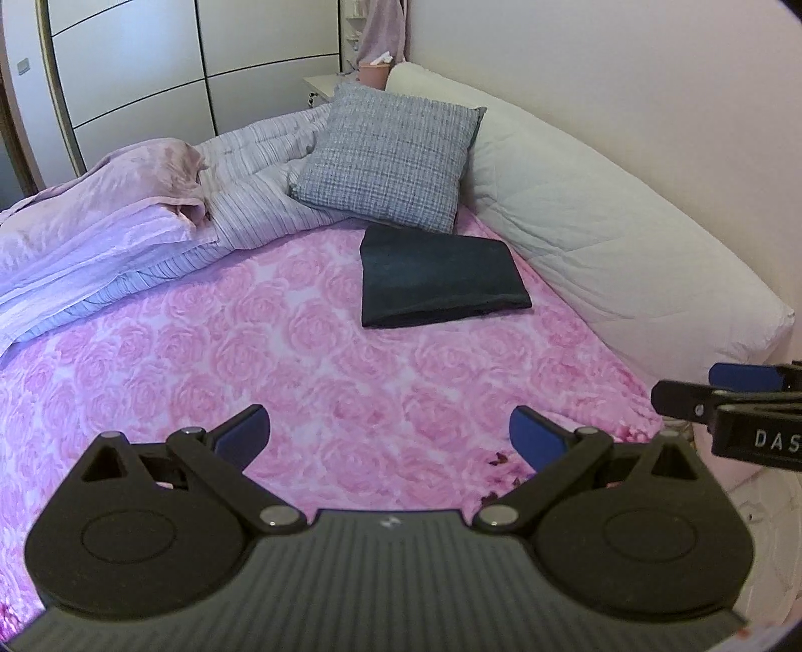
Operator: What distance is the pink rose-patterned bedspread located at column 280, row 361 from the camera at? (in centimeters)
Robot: 66.3 centimeters
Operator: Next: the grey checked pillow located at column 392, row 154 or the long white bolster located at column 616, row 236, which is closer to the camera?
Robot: the long white bolster
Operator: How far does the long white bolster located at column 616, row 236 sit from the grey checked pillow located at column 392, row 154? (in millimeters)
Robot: 541 millimeters
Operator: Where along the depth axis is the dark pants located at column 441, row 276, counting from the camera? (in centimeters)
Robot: 76.3 centimeters
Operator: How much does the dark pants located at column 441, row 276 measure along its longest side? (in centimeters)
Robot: 33.8 centimeters
